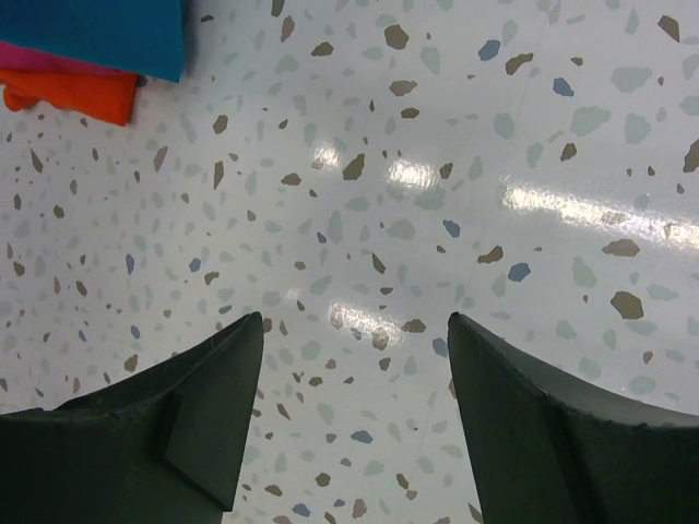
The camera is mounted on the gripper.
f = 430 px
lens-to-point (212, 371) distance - 0.095 metres
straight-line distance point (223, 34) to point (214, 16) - 0.019 metres
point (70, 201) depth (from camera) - 0.476 metres
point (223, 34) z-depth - 0.380 metres
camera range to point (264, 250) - 0.384 metres
